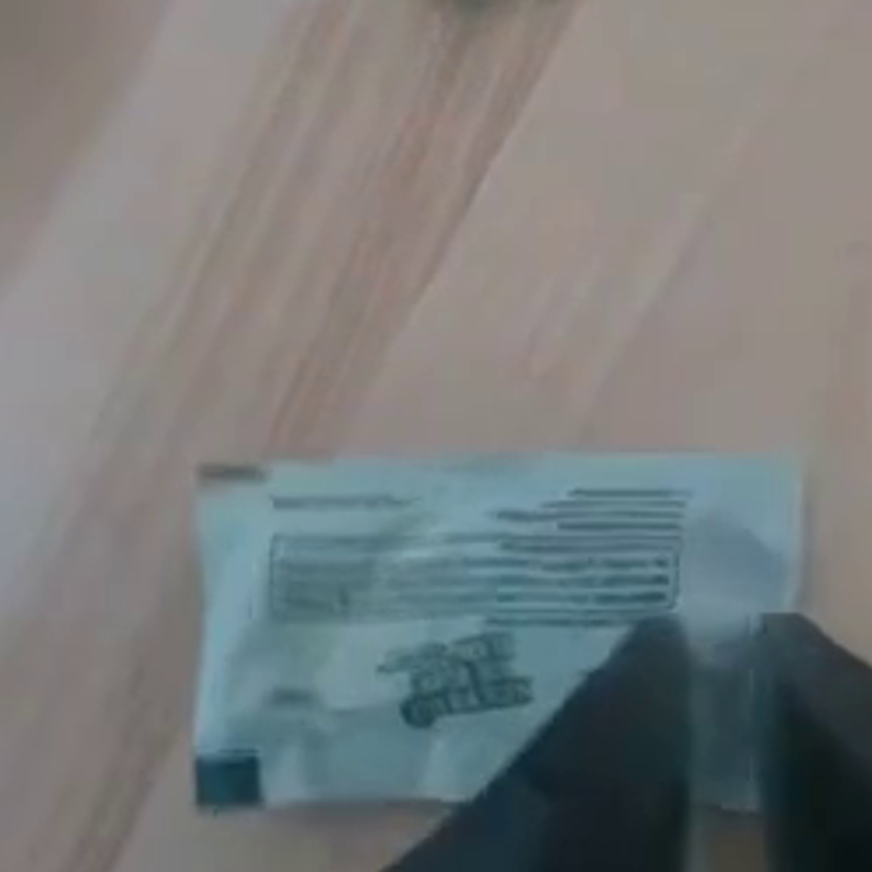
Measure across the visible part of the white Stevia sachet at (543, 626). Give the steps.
Real size ≈ 4.6 cm
Edge pixels: (199, 637), (763, 619)
Size in the image = sqrt((763 - 199)^2 + (637 - 619)^2) = 564 px
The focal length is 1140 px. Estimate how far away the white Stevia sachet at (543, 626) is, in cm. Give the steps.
Distance = focal length * real size / size in the image = 1140 * 4.6 / 564 = 9.3 cm
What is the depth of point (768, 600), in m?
0.089
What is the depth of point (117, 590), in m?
0.097
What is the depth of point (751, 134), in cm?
9.6
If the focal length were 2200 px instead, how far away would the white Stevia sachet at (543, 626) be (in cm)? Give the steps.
Distance = focal length * real size / size in the image = 2200 * 4.6 / 564 = 17.9 cm
